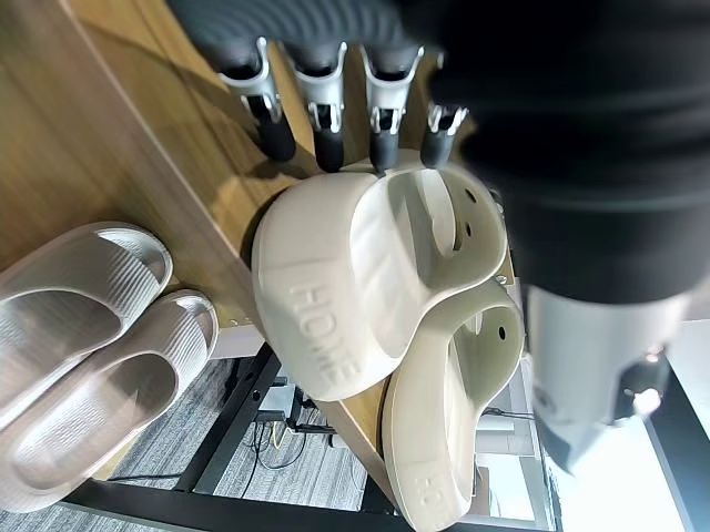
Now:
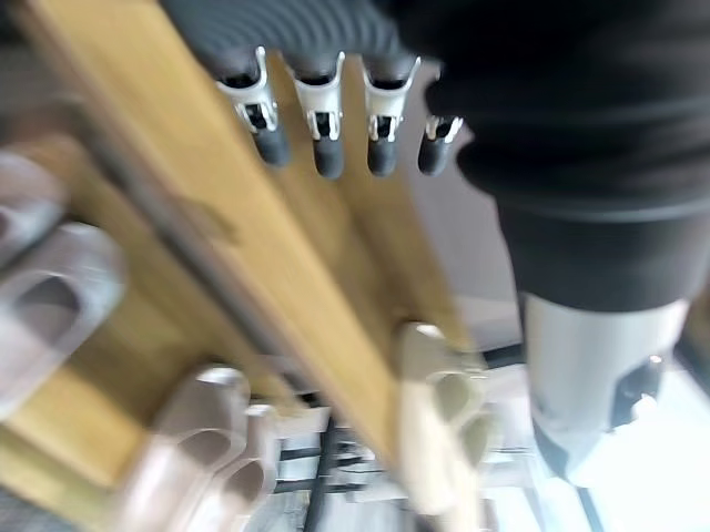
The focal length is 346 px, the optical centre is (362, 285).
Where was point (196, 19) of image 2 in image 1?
on the gripper
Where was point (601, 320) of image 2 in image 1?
on the gripper
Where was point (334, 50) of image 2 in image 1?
on the gripper
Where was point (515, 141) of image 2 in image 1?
on the gripper
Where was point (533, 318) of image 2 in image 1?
on the gripper
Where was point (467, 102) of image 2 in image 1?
on the gripper
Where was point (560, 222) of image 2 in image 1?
on the gripper
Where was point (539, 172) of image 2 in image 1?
on the gripper
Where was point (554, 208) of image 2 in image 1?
on the gripper
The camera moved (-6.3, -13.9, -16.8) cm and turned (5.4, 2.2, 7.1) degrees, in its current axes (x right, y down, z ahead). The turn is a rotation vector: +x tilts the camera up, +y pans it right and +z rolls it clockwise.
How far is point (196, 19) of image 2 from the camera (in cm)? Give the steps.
Same point in image 1: it moves with the camera, so can't triangulate
Estimated depth ~ 6.6 cm
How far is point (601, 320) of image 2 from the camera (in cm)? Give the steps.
Same point in image 1: it moves with the camera, so can't triangulate
Estimated depth ~ 8.8 cm
